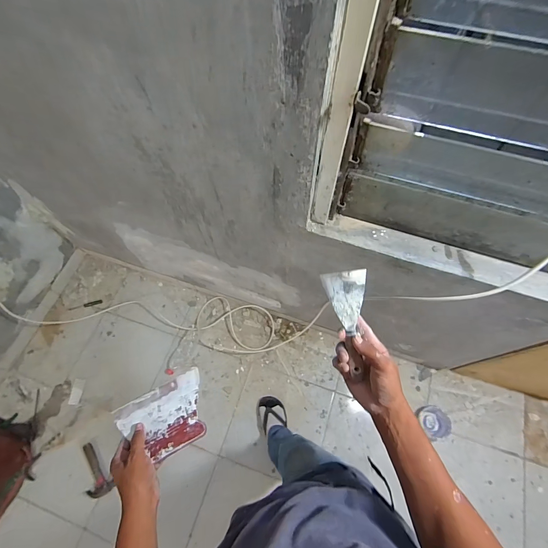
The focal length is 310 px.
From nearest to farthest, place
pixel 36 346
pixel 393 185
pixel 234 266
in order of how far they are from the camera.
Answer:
pixel 393 185 → pixel 234 266 → pixel 36 346

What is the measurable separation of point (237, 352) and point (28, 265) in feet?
3.45

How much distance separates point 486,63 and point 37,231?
1695 mm

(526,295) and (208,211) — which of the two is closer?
(526,295)

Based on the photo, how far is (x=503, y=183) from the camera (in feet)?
1.88

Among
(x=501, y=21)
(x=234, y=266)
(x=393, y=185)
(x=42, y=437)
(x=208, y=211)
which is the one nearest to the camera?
(x=501, y=21)

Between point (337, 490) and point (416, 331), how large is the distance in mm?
724

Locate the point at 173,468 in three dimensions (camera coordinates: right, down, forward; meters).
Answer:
(-0.406, 0.788, 1.235)

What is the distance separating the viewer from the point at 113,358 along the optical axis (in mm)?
1481

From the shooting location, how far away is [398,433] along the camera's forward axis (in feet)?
1.44

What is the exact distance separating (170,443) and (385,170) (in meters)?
0.68

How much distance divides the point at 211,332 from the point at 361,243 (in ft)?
3.29

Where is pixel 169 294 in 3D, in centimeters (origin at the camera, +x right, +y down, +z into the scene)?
(-55.6, 10.9, 162.3)

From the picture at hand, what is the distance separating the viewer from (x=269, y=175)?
0.65 metres

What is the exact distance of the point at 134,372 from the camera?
1459mm

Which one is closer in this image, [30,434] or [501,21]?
[501,21]

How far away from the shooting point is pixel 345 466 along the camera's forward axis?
1.835ft

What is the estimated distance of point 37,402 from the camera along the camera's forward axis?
1401 mm

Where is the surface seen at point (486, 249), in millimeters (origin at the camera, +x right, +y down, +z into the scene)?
(495, -58, 710)

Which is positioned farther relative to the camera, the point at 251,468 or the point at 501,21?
the point at 251,468

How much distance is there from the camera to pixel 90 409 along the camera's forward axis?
1379mm

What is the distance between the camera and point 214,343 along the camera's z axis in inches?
59.10

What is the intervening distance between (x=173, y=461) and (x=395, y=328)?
1029 mm
